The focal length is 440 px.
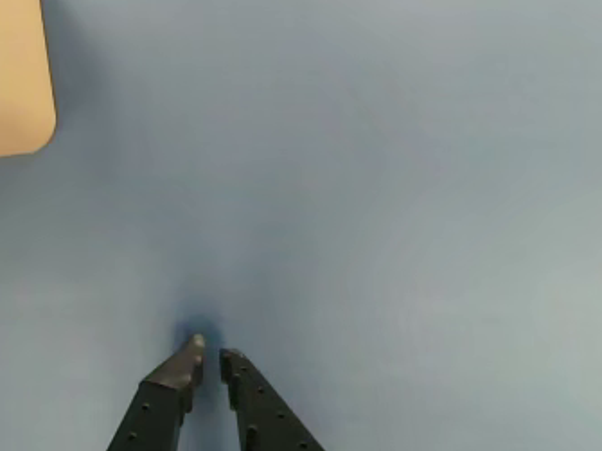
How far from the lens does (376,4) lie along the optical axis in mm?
161

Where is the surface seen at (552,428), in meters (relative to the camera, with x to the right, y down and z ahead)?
(0.082, 0.069, 0.170)

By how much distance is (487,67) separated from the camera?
0.168 m

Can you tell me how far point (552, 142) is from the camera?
17.2cm

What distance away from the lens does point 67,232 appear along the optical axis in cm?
13.9

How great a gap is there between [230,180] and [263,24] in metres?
0.053

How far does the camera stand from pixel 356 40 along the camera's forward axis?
0.524 ft

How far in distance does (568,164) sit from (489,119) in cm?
3.0

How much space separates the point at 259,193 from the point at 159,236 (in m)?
0.038

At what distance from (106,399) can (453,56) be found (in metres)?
0.165

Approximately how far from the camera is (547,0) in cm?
17.1

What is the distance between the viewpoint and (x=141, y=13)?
0.146 metres

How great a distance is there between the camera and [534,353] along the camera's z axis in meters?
0.170

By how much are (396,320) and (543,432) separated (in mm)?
62

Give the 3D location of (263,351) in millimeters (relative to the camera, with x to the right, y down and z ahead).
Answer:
(-13, 44, 153)

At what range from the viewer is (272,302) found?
6.04 inches

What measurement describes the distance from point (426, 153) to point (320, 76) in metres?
0.044

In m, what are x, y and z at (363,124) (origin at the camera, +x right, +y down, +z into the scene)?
(0.019, -0.033, 0.160)
